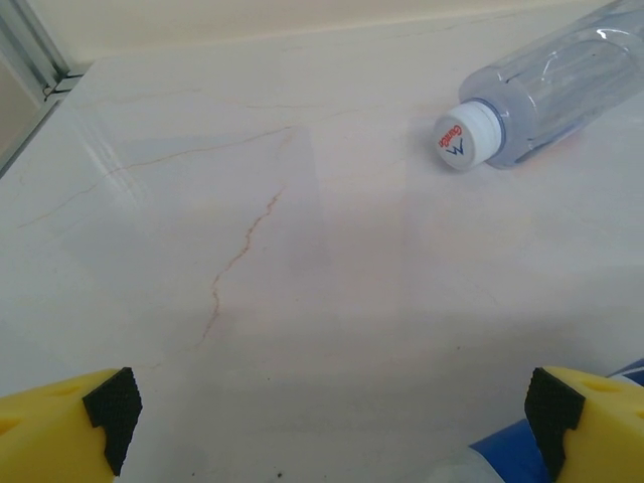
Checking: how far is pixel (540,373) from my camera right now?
88mm
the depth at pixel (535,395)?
90mm
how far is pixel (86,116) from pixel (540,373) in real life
363mm
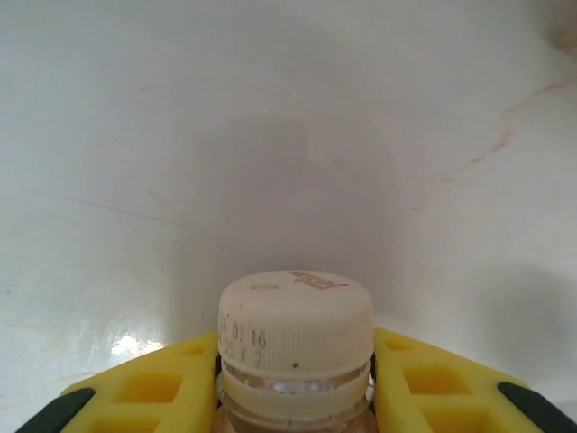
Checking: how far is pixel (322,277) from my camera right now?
84mm
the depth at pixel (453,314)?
108mm
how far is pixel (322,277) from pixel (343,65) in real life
55mm
